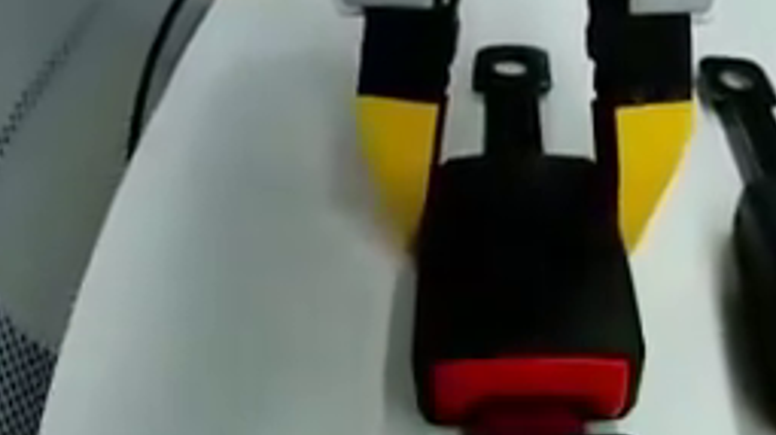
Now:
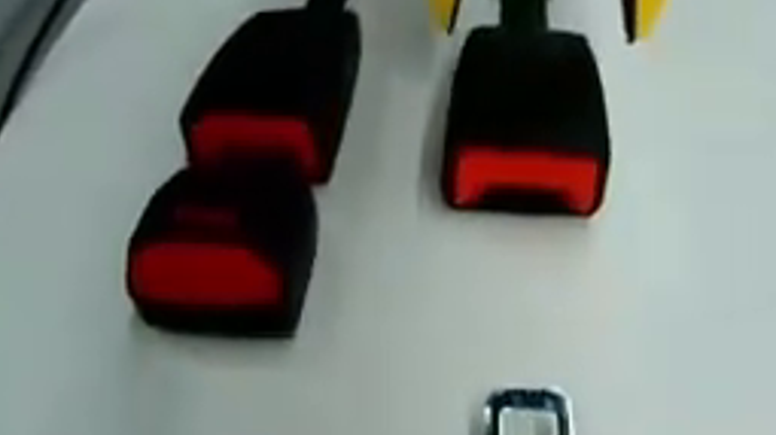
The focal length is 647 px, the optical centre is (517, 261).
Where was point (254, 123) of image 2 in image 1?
[540, 369]
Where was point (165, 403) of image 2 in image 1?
out of view
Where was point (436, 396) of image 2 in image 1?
out of view
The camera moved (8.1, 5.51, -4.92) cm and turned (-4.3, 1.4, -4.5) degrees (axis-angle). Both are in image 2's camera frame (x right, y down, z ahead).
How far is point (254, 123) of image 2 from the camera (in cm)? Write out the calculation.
Match in image 1: (540, 369)
Lens distortion: too large to triangulate
Depth by eye ≈ 18.4 cm
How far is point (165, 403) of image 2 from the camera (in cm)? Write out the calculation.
Match in image 1: out of view, so can't triangulate
Depth by eye ≈ 16.4 cm
